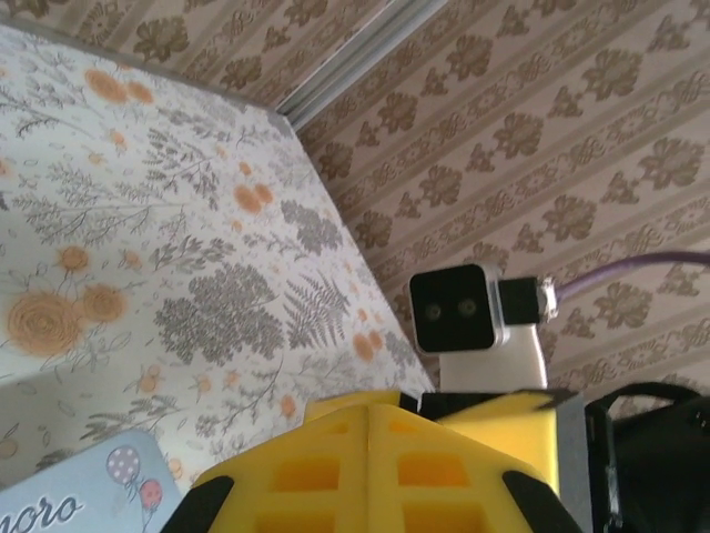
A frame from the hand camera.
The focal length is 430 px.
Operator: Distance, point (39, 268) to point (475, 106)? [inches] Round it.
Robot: ~23 in
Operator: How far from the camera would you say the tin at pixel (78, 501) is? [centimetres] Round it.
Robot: ~18 cm
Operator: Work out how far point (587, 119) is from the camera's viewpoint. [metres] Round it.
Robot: ~0.59 m
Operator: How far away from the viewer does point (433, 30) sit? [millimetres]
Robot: ~663 mm
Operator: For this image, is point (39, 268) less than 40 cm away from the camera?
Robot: Yes
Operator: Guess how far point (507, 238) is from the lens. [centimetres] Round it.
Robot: ~65 cm
